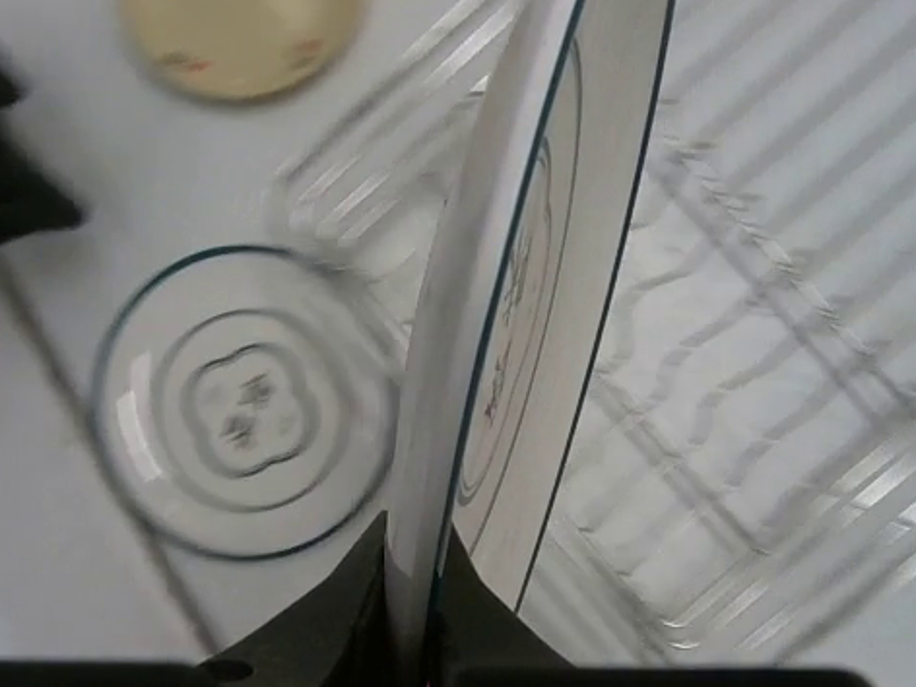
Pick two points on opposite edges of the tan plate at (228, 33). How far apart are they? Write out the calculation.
Real size: about 13.1 cm
Edges: (130, 32), (354, 32)
Apparent size = 354 - 130 = 224 px
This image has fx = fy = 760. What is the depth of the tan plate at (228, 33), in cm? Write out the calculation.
Depth = focal length * real size / apparent size = 760 * 13.1 / 224 = 44.4 cm
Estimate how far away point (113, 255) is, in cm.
45.6
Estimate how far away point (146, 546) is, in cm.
45.8
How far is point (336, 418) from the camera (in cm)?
44.3
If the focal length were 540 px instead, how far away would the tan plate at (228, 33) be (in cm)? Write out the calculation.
Depth = focal length * real size / apparent size = 540 * 13.1 / 224 = 31.6 cm
